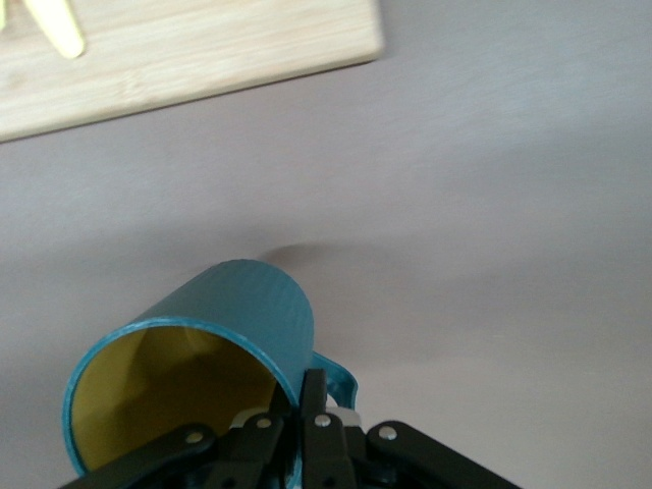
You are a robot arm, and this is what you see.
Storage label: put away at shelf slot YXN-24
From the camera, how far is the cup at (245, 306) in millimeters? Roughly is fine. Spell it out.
one hundred fifty-one millimetres

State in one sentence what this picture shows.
A robotic gripper is grasping a blue cup with a yellow inside over a grey surface, near a light wooden board.

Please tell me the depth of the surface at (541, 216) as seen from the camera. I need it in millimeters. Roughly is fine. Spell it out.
two hundred forty-seven millimetres

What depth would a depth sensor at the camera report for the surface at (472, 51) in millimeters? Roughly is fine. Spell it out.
two hundred thirty-one millimetres

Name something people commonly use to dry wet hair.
A towel

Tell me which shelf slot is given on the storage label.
The shelf slot is YXN-24.

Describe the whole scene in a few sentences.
A black gripper holds a tilted blue cup with a yellow interior above a plain grey surface. A pale wooden board sits at the upper left, with the ends of pale yellow objects resting on it.

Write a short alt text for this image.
A black gripper holding a blue cup near a wooden board.

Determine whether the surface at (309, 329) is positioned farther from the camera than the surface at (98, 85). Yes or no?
no

